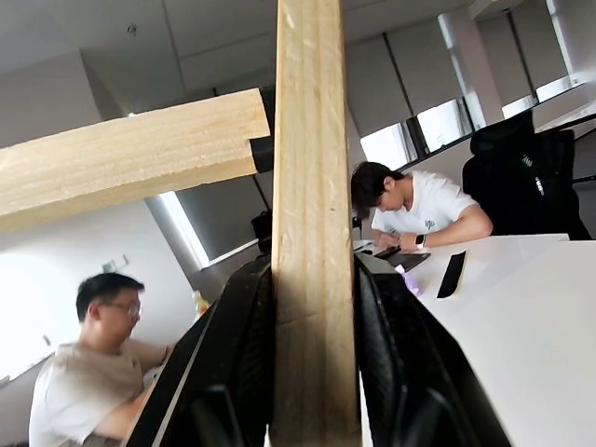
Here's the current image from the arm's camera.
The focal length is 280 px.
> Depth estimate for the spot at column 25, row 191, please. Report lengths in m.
about 0.111 metres
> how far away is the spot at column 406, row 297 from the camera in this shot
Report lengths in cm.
about 6.4 centimetres
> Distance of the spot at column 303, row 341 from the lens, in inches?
about 2.9 inches
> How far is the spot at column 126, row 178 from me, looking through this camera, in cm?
about 11.1 centimetres
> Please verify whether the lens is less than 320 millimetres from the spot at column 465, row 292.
no
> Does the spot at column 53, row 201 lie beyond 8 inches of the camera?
no
